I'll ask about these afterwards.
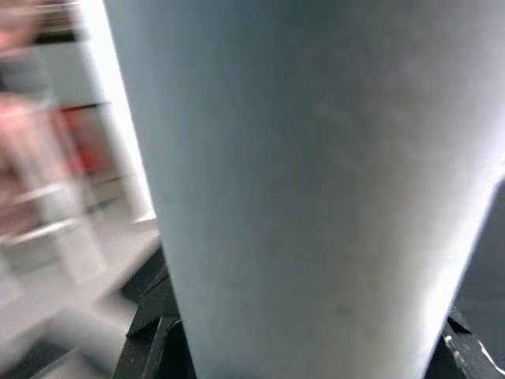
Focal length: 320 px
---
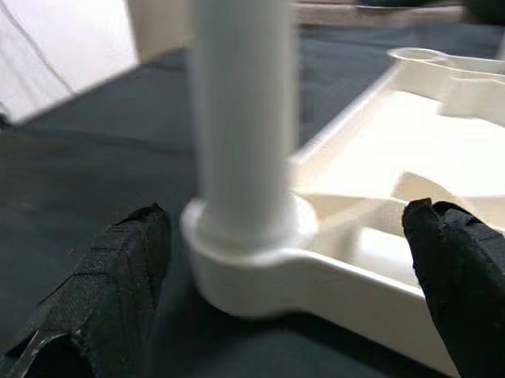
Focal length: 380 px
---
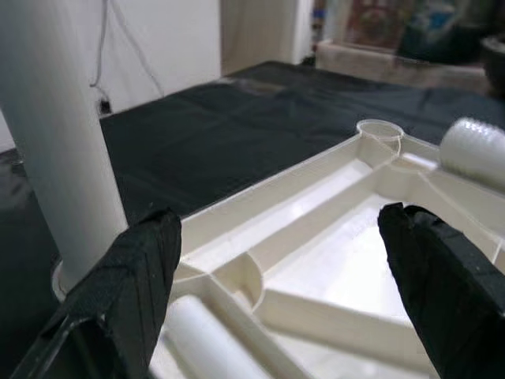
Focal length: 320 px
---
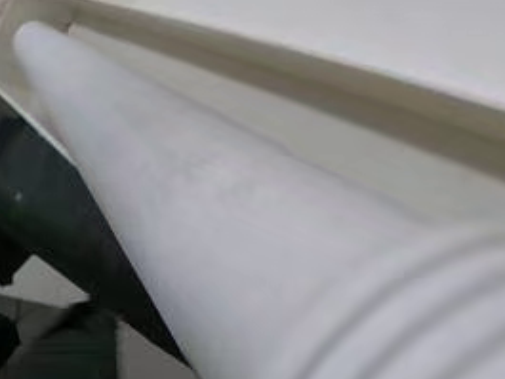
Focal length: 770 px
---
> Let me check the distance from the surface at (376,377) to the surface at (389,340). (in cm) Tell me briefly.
approx 0.4cm
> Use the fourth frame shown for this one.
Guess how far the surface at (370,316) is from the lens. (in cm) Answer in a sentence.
It's roughly 8.4cm from the lens.
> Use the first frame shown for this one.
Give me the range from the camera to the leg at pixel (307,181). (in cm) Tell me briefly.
Roughly 4.1cm.
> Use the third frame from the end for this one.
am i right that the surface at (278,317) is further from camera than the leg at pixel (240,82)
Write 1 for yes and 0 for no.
1
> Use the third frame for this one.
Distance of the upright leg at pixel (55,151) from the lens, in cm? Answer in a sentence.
I'd say 16.3cm.
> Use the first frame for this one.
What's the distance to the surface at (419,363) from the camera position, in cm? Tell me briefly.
Roughly 6.0cm.
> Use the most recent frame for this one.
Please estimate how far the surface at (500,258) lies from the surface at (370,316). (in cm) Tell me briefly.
About 1.5cm apart.
